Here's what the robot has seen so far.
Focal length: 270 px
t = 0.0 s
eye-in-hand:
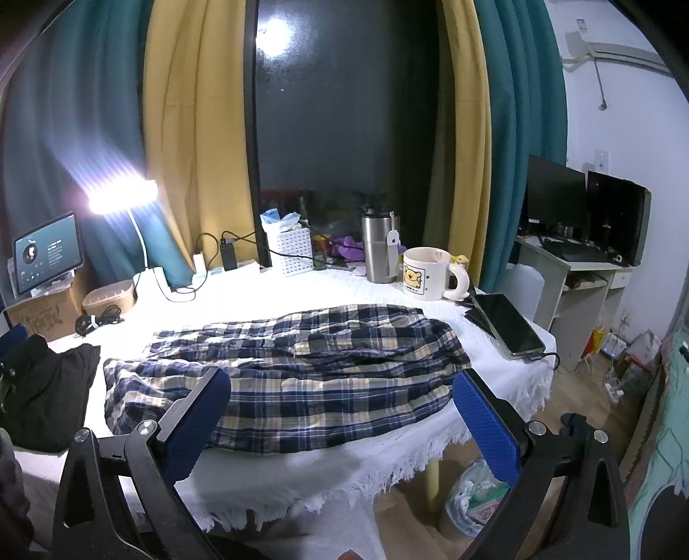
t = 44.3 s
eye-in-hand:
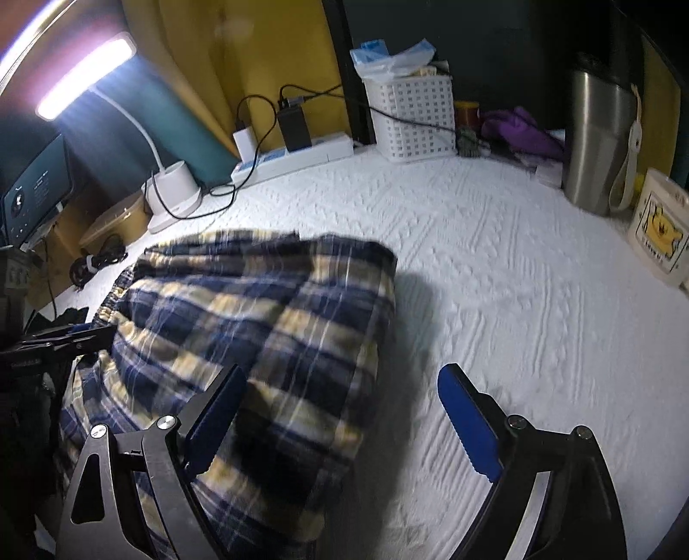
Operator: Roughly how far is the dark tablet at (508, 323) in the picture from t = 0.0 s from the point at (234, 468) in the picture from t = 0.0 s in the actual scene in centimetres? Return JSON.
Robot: {"estimate_cm": 43.6}
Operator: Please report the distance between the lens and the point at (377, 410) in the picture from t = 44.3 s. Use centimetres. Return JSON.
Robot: {"estimate_cm": 12.8}
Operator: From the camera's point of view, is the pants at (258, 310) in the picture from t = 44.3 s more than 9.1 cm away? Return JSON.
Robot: {"estimate": true}
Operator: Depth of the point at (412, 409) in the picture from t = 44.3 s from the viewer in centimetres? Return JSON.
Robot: {"estimate_cm": 12.3}
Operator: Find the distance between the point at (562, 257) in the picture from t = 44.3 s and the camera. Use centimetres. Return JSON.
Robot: {"estimate_cm": 15.4}
